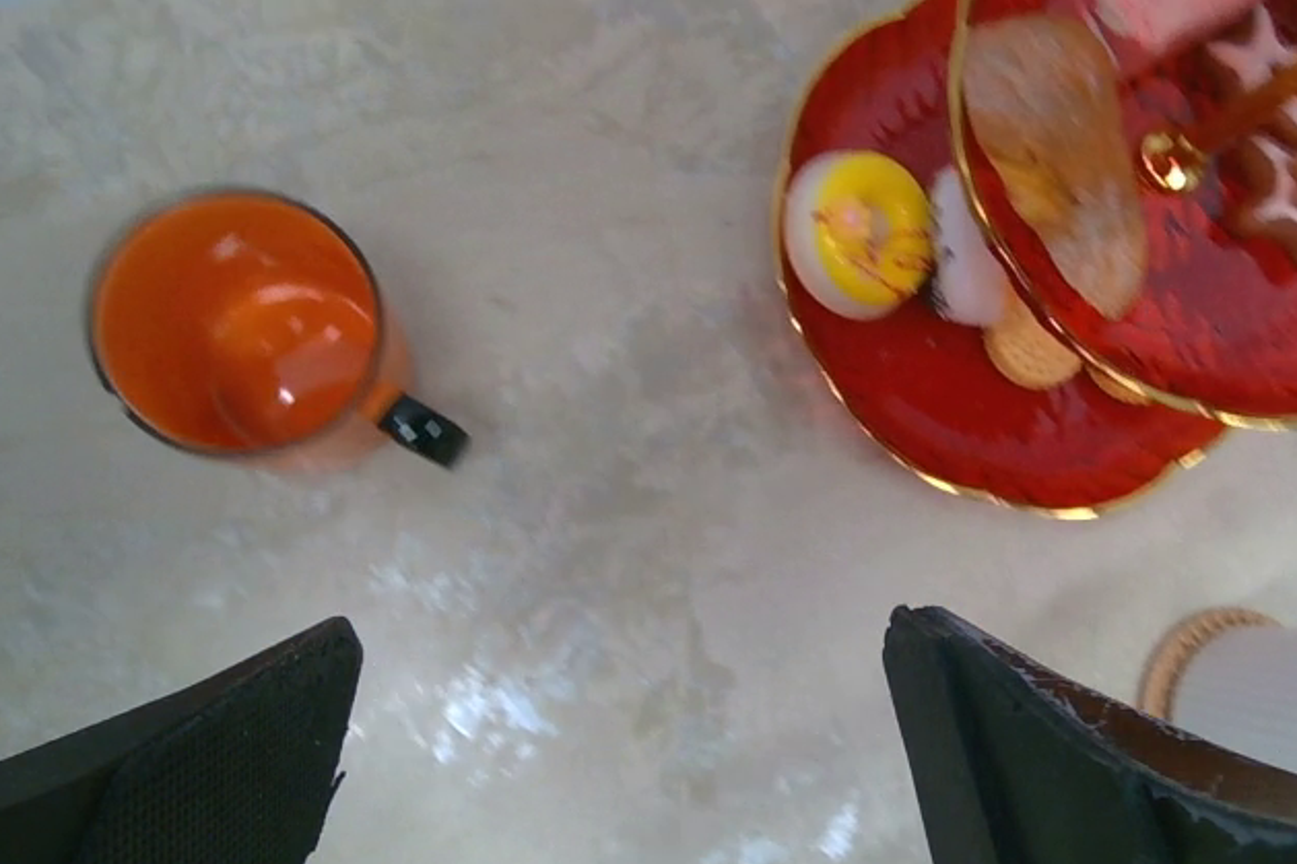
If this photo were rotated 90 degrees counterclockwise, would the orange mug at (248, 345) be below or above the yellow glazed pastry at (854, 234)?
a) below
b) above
a
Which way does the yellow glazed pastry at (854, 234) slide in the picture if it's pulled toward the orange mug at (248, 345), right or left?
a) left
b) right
a
